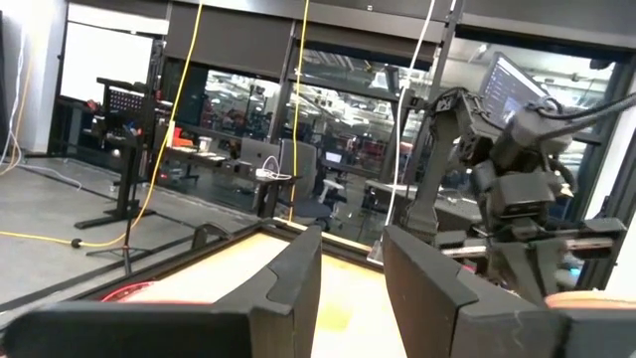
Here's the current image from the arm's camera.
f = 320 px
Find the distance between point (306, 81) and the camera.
328.0 centimeters
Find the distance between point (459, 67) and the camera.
289.9 centimeters
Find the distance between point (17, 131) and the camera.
333.3 centimeters
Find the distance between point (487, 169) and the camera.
41.5 centimeters
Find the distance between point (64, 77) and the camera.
343.0 centimeters
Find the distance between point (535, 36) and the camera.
256.4 centimeters
